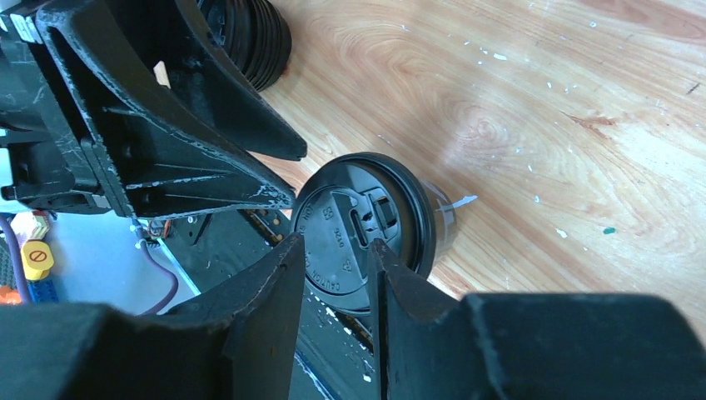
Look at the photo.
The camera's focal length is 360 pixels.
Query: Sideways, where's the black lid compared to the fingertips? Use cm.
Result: 1.2 cm right.
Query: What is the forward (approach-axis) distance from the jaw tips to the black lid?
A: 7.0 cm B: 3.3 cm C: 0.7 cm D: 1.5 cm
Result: B
